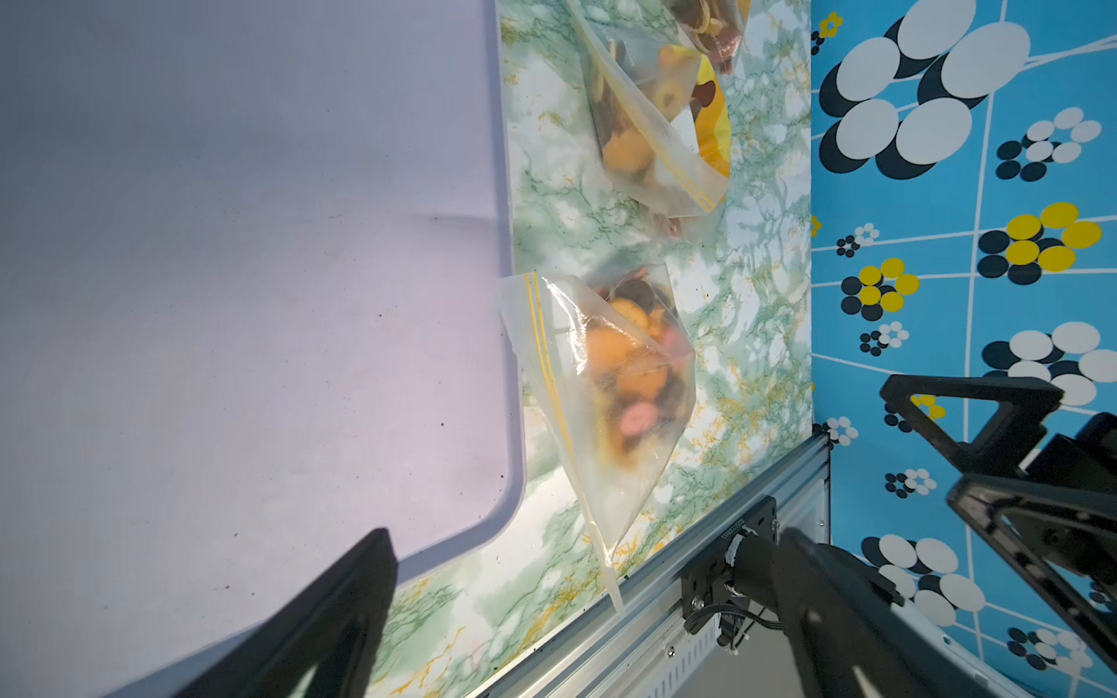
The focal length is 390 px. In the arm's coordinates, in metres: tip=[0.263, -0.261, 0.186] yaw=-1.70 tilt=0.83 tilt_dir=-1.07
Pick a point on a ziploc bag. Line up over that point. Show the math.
Ziploc bag: at (630, 95)
Spot straight below the gripper: (378, 419)
Offset right in the picture ~ 0.138 m
Offset up in the picture ~ 0.192 m
Picture right, in the arm's axes = (cos(yaw), sin(yaw)) = (cos(-1.70), sin(-1.70)) = (-0.129, -0.992)
Picture up, in the arm's axes = (-sin(yaw), cos(yaw)) = (0.992, -0.129)
Move = offset right * picture right + offset up * picture up = 0.138 * (-0.129, -0.992) + 0.192 * (0.992, -0.129) = (0.173, -0.162) m
Goal = tip + move = (0.263, -0.261) + (0.173, -0.162) = (0.436, -0.423) m
Distance to move = sqrt(0.173**2 + (-0.162)**2) = 0.237 m
Already lined up (within 0.02 m)? 0.237 >= 0.02, so no
